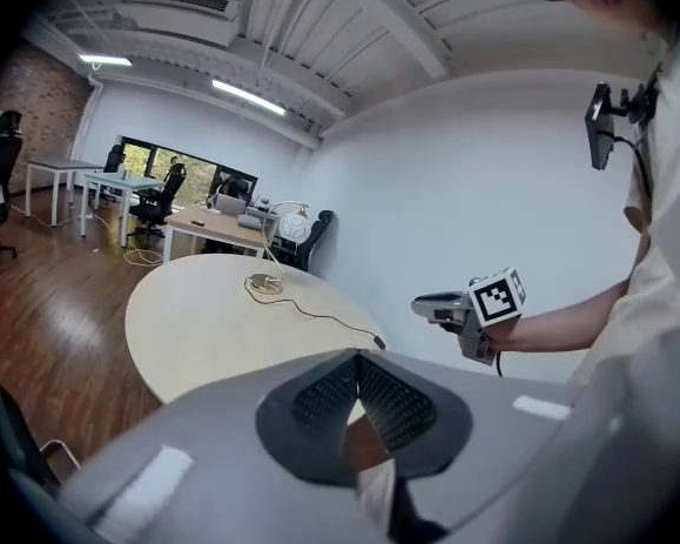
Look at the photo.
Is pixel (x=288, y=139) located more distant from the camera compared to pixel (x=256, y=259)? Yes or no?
Yes
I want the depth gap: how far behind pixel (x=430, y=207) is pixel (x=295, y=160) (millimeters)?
2297
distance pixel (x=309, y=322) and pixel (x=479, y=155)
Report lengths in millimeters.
1368
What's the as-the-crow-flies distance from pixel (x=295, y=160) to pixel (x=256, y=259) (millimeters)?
3315
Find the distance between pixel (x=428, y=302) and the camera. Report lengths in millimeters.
302
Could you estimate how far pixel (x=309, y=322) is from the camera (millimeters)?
666
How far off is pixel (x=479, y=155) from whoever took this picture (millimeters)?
804
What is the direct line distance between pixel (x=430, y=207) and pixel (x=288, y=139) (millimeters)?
3718
